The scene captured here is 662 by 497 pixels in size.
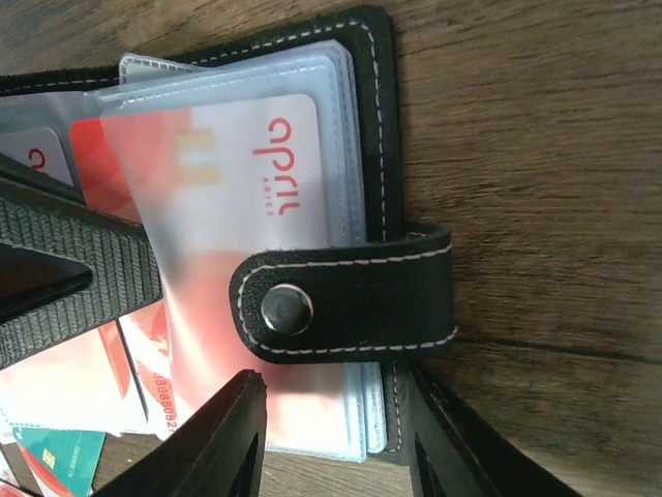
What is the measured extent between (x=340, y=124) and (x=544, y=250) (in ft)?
0.149

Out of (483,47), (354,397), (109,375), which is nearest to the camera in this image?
(483,47)

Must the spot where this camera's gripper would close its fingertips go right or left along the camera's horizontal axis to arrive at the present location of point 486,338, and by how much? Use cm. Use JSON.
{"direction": "right", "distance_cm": 3.2}

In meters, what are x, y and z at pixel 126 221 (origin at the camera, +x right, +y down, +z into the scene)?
(-0.046, -0.006, 0.090)

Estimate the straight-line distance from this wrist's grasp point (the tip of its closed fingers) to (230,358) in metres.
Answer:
0.027

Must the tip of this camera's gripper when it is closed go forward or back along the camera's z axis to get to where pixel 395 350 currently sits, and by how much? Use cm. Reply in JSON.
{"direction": "back", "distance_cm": 2.2}

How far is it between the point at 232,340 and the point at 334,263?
3.9 centimetres

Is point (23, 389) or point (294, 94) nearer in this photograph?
point (294, 94)

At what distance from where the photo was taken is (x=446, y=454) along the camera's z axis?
0.068 m

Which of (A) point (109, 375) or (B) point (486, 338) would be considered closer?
(B) point (486, 338)

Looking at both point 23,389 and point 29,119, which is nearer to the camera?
point 29,119

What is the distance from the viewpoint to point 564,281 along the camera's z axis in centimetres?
7.6

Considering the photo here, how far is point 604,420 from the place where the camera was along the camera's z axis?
80 mm

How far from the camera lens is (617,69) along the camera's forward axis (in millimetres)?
64

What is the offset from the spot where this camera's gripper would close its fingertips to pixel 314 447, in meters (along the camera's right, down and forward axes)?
(-0.005, 0.015, 0.005)

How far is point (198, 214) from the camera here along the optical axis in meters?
0.089

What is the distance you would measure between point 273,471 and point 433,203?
103 millimetres

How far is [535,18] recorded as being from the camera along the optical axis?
66 millimetres

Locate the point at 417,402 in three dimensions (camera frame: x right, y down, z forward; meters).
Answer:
(0.019, 0.033, 0.086)

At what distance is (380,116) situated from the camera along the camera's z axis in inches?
3.10

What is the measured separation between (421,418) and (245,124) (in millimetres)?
70

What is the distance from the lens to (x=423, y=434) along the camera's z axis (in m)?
0.082

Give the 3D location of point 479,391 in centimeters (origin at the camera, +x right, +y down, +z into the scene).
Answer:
(3.4, 3.2, 9.0)

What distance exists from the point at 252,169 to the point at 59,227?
0.041 metres

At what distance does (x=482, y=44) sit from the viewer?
7.1cm

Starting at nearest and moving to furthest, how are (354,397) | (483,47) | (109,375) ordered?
1. (483,47)
2. (354,397)
3. (109,375)

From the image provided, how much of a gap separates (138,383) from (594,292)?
11.4 cm
